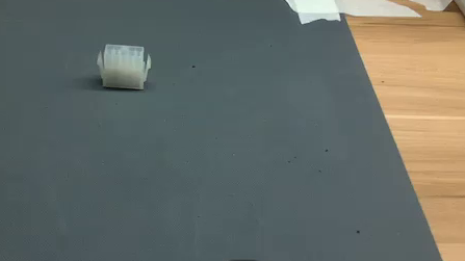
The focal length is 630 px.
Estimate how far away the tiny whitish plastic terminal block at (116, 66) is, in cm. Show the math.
True size ≈ 3.0 cm
Edges: (98, 65), (148, 68)
Size in pixels = √((148 - 98)² + (68 - 65)²) = 50 px
Distance = focal length × true size / size in pixels = 630 × 3.0 / 50 = 37.8 cm
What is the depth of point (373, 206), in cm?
32.2
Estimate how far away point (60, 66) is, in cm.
38.7
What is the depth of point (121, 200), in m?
0.312
